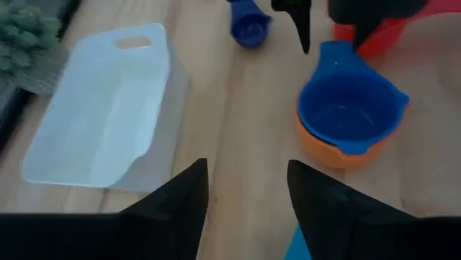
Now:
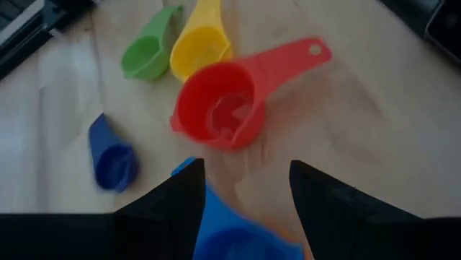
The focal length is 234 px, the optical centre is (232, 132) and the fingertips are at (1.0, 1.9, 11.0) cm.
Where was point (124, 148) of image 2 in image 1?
[264, 17]
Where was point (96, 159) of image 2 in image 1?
[236, 16]
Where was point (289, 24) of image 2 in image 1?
out of view
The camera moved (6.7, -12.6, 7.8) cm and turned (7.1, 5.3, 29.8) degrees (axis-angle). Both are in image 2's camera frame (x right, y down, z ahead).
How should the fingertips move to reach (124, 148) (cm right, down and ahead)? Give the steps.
Same point in image 1: (264, 17)
Lens distortion: small
Corrected for the turn = (264, 17) rotated by (-7.1, -5.3, -29.8) degrees = (191, 54)
Disparity in y = 54 − 148 = -94 px
Pixels from centre = 54 − 132 = -78 px
Depth = (focal length × move down − pixels from centre × move ahead) / disparity = (234 × (-12.6) − (-78) × 7.8) / (-94) = (-2948.4 − (-608.4)) / (-94) = -2340 / (-94) = 24.9 cm
Right of the camera = (x − centre x) × depth / focal length = (124 − 232) × 24.9 / 234 = -11.5 cm
Down from the camera = (y − centre y) × depth / focal length = (148 − 132) × 24.9 / 234 = 1.7 cm
Offset = (right, down, depth) − fingertips = (-11.5, 1.7, 24.9) − (1.0, 1.9, 11.0) = (-12.5, -0.2, 13.9) cm
Is that point where the fingertips would close? no
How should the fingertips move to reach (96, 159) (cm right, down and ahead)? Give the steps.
Same point in image 1: (236, 16)
Lens distortion: small
Corrected for the turn = (236, 16) rotated by (-7.1, -5.3, -29.8) degrees = (167, 66)
Disparity in y = 66 − 159 = -93 px
Pixels from centre = 66 − 132 = -66 px
Depth = (focal length × move down − pixels from centre × move ahead) / disparity = (234 × (-12.6) − (-66) × 7.8) / (-93) = (-2948.4 − (-514.8)) / (-93) = -2433.6 / (-93) = 26.2 cm
Right of the camera ≈ -15.4 cm
Down from the camera ≈ 3.1 cm
Offset = (right, down, depth) − fingertips = (-15.4, 3.1, 26.2) − (1.0, 1.9, 11.0) = (-16.4, 1.2, 15.2) cm
Is that point where the fingertips would close? no
